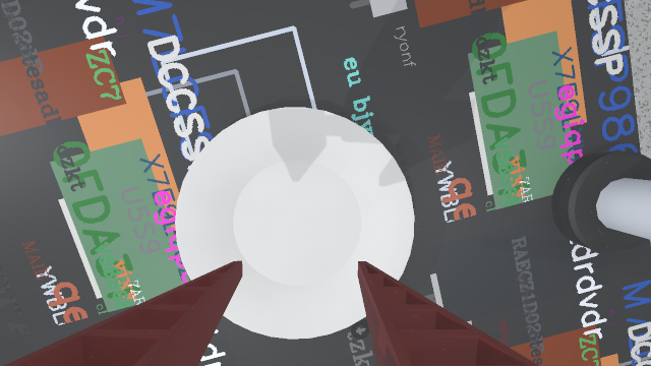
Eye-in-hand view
The distance from the camera to pixel (528, 210) is 10.1 inches.
The depth of pixel (413, 259) is 10.2 inches.
The range from the camera to the plate seen at (295, 219) is 9.6 inches.
Looking at pixel (505, 260) and pixel (632, 37), what sits nearer the lens is pixel (505, 260).
